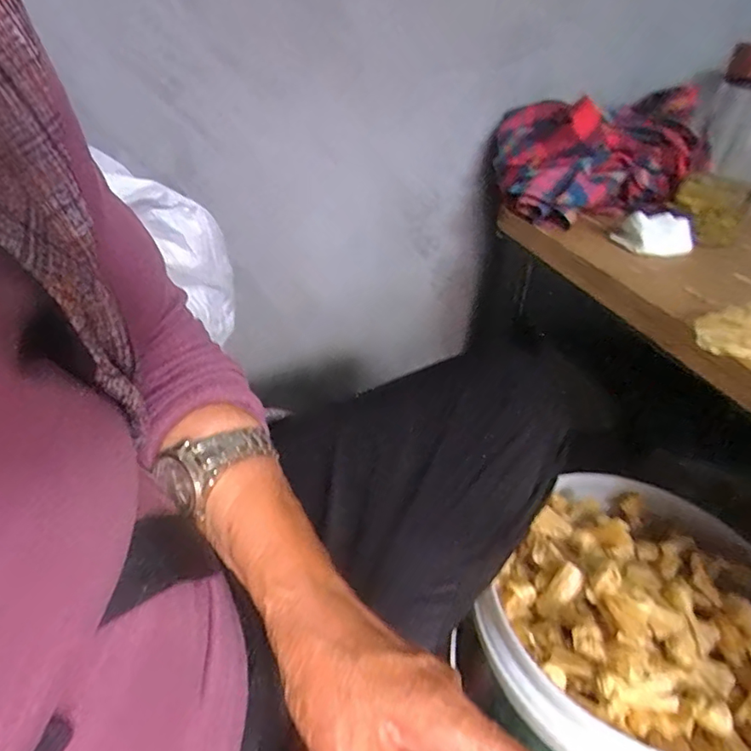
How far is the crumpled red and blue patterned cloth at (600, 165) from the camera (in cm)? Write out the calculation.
Opposite edges: (495, 180), (705, 141)
Actual span: about 25.4 cm
Apparent span = sqrt((705 - 495)^2 + (180 - 141)^2) = 214 px
Focal length: about 530 px
Depth = focal length * actual span / apparent span = 530 * 25.4 / 214 = 62.9 cm
